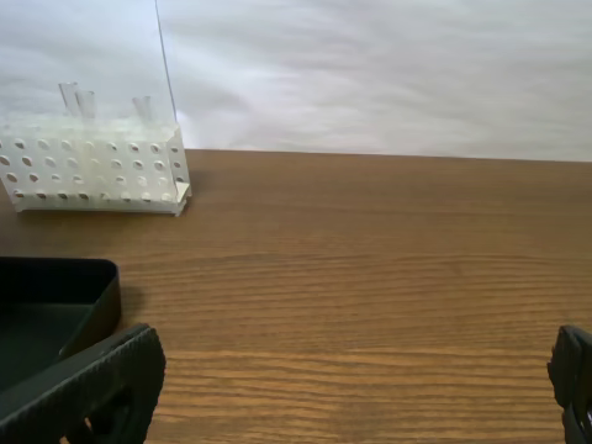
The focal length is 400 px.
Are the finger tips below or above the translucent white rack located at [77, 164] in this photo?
below
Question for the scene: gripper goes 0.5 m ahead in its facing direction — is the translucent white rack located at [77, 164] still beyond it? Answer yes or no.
no
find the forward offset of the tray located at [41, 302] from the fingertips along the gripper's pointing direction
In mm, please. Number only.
149
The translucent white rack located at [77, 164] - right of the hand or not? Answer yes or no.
no
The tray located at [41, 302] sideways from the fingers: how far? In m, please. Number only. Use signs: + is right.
-0.266
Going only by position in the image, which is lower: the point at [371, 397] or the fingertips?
the point at [371, 397]
